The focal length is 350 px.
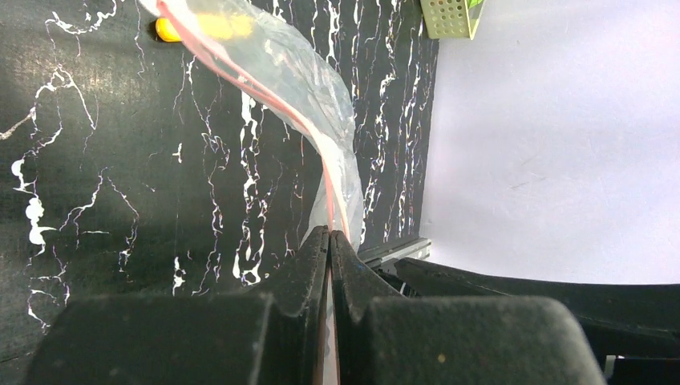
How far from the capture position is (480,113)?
0.761m

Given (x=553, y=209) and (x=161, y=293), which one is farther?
(x=553, y=209)

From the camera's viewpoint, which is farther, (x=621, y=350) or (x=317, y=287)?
(x=621, y=350)

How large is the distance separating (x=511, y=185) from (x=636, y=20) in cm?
35.8

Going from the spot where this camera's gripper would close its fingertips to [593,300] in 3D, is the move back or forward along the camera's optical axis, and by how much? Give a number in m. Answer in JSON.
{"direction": "back", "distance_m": 0.021}

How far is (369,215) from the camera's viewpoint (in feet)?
1.882

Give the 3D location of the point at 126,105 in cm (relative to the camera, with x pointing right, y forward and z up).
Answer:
(-14.6, 24.2, 6.4)

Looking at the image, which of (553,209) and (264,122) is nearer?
(264,122)

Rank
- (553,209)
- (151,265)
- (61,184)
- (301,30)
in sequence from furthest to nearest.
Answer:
(553,209) > (301,30) > (151,265) > (61,184)

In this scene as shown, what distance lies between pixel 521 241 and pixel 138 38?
757mm

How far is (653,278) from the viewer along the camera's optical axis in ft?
2.038

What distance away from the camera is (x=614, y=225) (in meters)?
0.646

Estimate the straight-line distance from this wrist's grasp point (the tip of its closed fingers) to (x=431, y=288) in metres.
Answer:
0.056

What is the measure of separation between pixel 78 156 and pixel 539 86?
781mm

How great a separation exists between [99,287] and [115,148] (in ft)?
0.323

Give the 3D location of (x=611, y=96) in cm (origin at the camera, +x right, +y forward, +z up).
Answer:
(52.0, 64.0, 18.6)

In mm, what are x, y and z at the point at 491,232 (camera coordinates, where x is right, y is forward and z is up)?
(350, 764, -80)

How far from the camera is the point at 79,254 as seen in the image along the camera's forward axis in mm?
229

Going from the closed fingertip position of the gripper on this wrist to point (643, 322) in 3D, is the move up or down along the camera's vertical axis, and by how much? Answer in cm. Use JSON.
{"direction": "down", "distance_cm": 2.5}

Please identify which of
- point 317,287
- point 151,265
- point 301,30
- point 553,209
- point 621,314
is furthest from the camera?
point 553,209

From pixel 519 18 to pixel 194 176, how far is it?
0.746 meters

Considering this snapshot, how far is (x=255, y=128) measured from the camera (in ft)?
1.131

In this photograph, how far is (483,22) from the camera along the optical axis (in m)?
0.751

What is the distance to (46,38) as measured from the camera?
0.659 ft

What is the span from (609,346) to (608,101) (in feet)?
2.316

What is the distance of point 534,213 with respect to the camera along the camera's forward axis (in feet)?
2.351

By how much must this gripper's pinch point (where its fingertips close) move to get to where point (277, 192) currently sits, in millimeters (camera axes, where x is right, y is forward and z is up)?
(-60, 233, 21)
